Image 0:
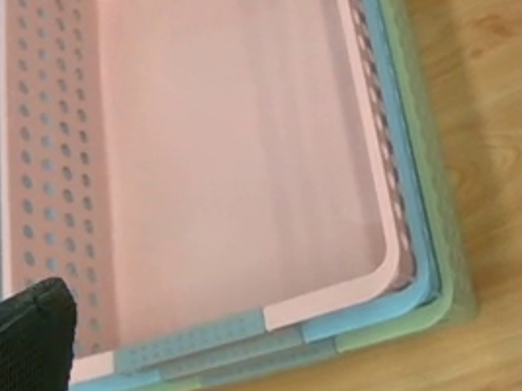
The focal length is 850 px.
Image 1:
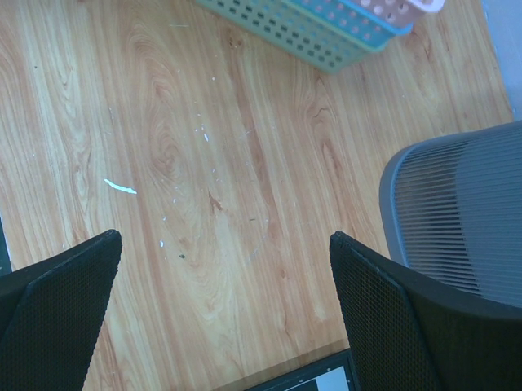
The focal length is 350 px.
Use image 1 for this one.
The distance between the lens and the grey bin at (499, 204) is 34 centimetres.
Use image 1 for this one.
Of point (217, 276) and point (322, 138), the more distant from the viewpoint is point (322, 138).
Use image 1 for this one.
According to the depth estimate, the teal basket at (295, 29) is 40 centimetres from the camera.
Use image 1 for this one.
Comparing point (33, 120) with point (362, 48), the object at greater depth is point (362, 48).
